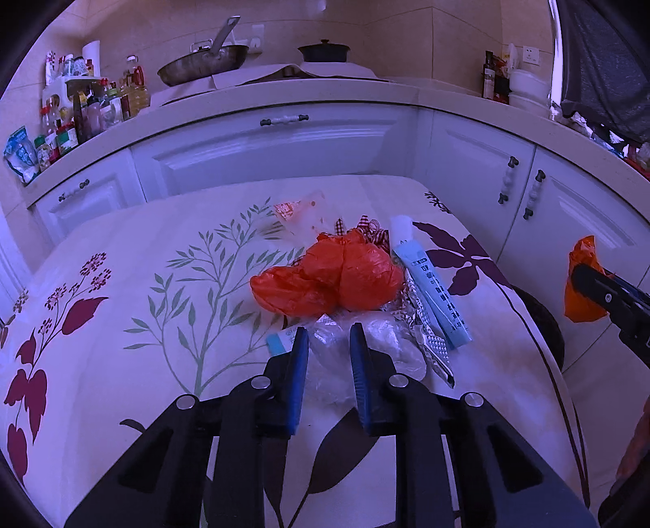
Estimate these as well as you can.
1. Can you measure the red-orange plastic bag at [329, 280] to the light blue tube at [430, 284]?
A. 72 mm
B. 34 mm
A
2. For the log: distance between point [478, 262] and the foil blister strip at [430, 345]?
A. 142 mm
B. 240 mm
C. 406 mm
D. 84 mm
A
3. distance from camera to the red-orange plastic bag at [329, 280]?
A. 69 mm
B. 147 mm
B
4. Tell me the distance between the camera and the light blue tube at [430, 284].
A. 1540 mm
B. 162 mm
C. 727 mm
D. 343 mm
B
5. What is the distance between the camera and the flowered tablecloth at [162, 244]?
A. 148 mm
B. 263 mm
B
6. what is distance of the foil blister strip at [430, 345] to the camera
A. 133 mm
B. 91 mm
A
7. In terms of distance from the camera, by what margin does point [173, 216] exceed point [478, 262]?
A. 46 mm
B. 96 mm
B
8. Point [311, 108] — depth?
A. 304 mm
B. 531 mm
B
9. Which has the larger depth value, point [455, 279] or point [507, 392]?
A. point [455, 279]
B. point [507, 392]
A
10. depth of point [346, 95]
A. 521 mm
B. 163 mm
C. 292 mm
A
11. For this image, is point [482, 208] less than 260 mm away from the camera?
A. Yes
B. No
B
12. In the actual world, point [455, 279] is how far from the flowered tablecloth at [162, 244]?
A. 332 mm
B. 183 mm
A
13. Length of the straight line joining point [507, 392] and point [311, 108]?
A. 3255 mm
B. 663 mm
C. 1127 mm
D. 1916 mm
B
